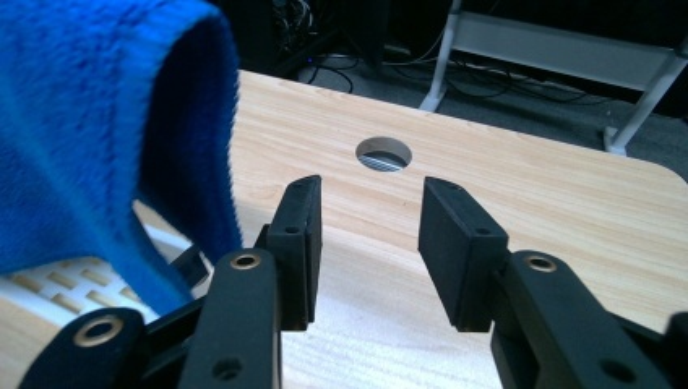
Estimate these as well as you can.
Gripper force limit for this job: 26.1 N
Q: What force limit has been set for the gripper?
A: The gripper's force limit is set to 26.1 N.
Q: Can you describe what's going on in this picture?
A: A black two-fingered gripper reaches over a light tabletop that has a round hole near its far edge. On the left, a fuzzy blue cloth hangs over a white slotted container. Beyond the table there are loose cables on a dark floor and some pale metal legs.
Q: What's the as-the-crow-flies distance from the spot at (628, 149) to the basket near (65, 287) (centimetres)? Digits only.
A: 179
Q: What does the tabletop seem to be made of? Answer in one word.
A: Wood
Q: The spot at (357, 308) is how far from the camera (centimetres)? Digits only.
A: 21
Q: Nearer to camera: the spot at (628, 149), or the spot at (554, 203)?
A: spot at (554, 203)
Q: Relative to the camera, is the spot at (563, 183) nearer than the basket near (65, 287)? (Y/N)
A: N
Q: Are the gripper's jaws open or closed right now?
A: Open, with a clear gap
